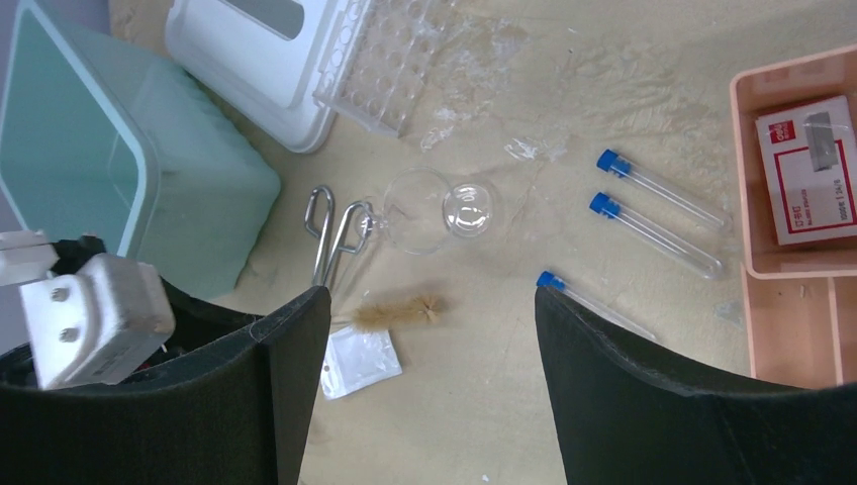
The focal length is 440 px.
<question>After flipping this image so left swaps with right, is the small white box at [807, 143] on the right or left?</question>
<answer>left</answer>
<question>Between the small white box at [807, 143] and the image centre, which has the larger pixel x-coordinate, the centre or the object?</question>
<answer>the object</answer>
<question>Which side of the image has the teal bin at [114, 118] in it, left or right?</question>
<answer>left</answer>
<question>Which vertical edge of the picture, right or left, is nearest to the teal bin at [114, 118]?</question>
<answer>left</answer>
